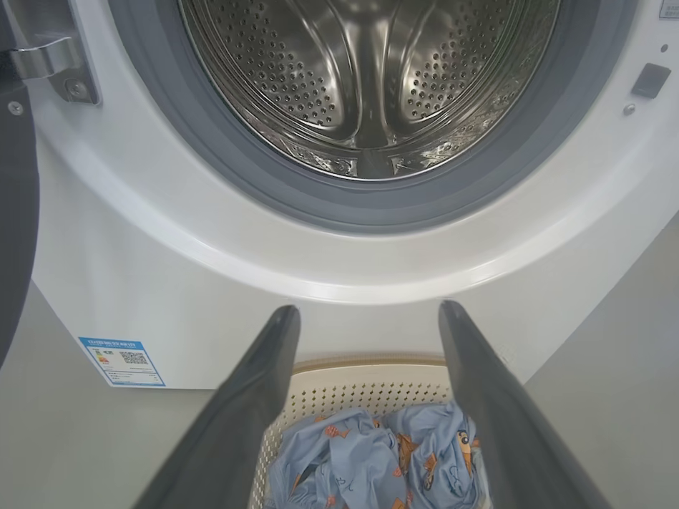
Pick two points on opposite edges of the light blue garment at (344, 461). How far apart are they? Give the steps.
Real span ≈ 12.5 cm
Edge pixels: (275, 460), (398, 462)
Span in the image = √((398 − 275)² + (462 − 460)²) = 123 px
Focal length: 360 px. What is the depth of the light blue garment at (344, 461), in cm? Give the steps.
Depth = focal length × real span ÷ span in the image = 360 × 12.5 ÷ 123 = 36.6 cm
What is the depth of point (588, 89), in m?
0.242
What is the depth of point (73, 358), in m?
0.471
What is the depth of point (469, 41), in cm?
49.4
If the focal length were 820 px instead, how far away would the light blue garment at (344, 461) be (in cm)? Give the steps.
Depth = focal length × real span ÷ span in the image = 820 × 12.5 ÷ 123 = 83.3 cm
